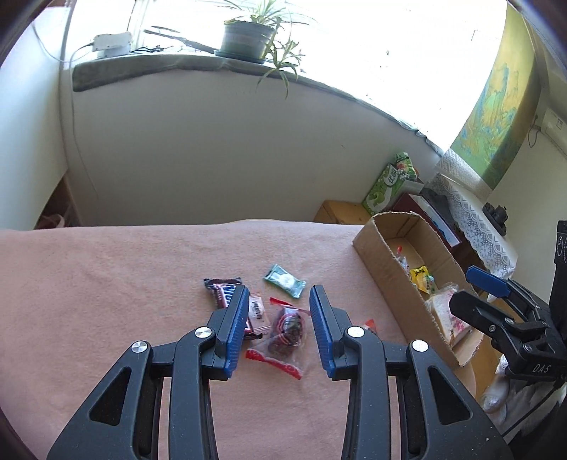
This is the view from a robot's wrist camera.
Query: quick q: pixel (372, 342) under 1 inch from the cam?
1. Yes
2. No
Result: 2.
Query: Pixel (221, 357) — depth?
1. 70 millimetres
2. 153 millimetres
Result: 1.
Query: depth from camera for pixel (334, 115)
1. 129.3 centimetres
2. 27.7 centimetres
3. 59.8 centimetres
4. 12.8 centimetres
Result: 3.
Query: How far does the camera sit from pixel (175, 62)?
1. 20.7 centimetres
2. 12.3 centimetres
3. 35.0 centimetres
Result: 3.
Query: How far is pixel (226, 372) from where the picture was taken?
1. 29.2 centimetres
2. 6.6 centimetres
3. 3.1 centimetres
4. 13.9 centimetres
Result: 2.
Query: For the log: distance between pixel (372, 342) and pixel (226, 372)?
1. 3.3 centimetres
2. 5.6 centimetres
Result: 2.
